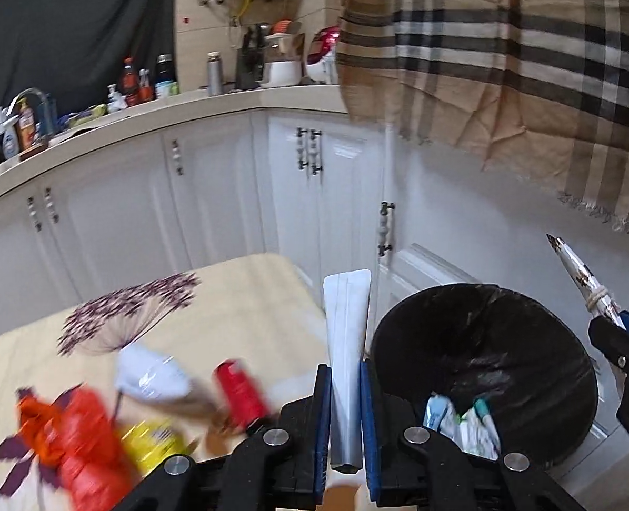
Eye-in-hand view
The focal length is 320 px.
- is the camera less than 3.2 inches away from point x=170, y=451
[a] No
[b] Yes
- a
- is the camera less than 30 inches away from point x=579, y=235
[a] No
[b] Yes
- b
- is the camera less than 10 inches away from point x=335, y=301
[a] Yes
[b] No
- a
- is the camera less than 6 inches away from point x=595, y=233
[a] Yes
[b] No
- b
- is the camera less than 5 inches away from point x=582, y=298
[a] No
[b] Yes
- a
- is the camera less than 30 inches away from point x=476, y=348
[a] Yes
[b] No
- a
